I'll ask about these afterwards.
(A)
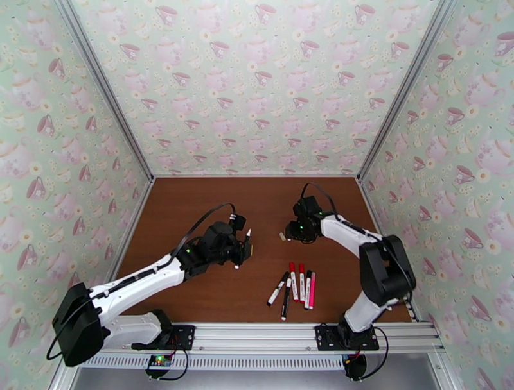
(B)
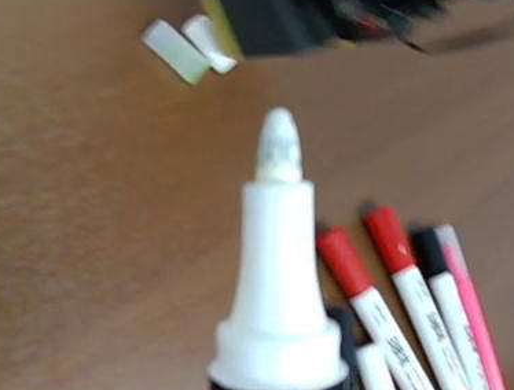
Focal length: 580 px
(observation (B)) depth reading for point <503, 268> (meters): 0.379
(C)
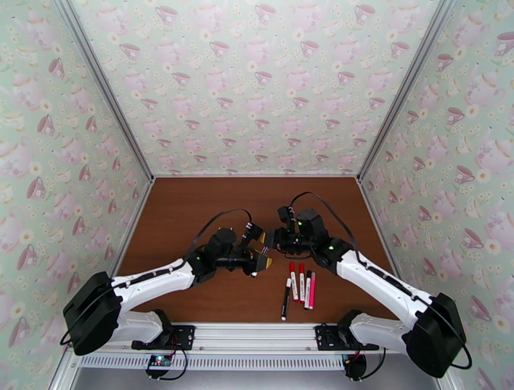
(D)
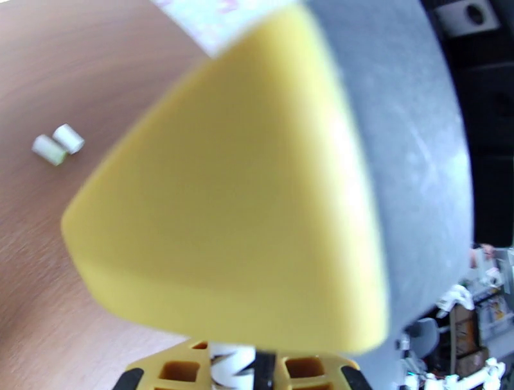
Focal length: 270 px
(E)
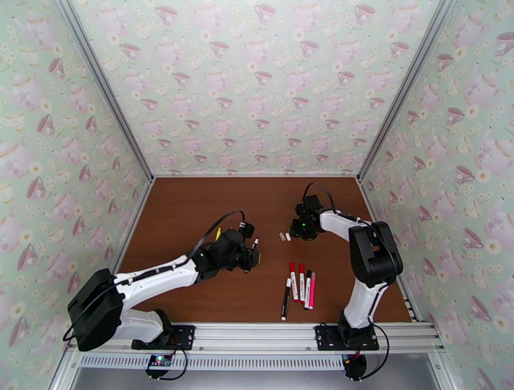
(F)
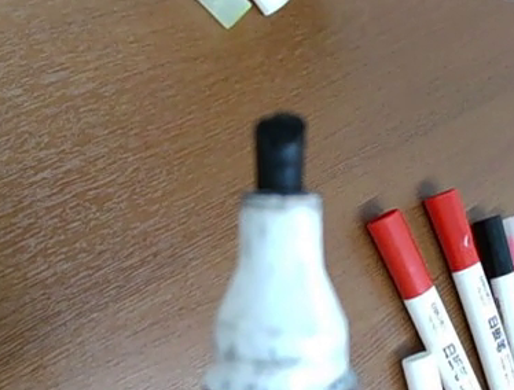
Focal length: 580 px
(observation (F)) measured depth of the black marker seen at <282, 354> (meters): 0.049
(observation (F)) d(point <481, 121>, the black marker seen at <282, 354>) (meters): 0.297
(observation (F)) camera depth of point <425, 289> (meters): 0.244
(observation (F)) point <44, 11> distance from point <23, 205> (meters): 0.078
